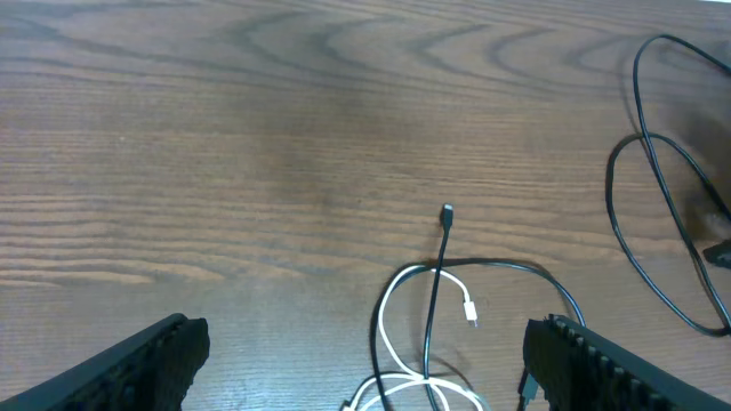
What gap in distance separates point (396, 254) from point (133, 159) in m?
0.27

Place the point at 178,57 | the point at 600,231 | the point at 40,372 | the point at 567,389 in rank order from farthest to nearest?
the point at 600,231
the point at 178,57
the point at 40,372
the point at 567,389

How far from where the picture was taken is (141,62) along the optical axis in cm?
36.8

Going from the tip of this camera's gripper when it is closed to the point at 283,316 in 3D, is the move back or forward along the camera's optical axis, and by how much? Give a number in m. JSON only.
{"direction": "forward", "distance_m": 0.245}

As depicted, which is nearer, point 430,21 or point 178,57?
point 178,57

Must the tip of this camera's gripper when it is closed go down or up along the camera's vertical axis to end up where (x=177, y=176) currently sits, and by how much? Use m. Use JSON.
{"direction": "up", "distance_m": 0.062}

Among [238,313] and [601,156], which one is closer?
[238,313]

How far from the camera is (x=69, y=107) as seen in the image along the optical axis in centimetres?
34.8

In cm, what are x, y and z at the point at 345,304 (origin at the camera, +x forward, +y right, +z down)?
(35.2, -2.2, 9.3)

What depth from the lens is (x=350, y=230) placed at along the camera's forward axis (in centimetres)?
36.8

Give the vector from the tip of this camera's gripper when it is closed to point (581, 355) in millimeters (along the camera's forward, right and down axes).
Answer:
(-14, 48, -1)

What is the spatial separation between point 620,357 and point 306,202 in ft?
1.04

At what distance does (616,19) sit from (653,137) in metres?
0.17

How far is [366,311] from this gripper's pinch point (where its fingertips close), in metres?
0.27

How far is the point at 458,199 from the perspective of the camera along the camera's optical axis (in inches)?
15.49

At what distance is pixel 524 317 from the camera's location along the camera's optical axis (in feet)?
1.24

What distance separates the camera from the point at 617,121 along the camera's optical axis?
44.9cm

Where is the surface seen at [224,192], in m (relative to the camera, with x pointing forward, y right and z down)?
(0.355, -0.138, -0.013)

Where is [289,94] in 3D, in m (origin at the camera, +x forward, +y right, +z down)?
(0.387, -0.083, -0.117)

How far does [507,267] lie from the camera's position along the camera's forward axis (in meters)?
0.39

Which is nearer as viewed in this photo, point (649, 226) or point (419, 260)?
point (419, 260)

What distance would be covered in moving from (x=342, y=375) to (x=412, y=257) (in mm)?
128

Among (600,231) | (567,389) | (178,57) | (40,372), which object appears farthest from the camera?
(600,231)

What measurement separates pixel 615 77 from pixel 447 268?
33.5cm

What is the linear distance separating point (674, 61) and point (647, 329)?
35.2 centimetres

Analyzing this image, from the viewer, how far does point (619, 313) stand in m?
0.40

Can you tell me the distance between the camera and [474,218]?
15.42 inches
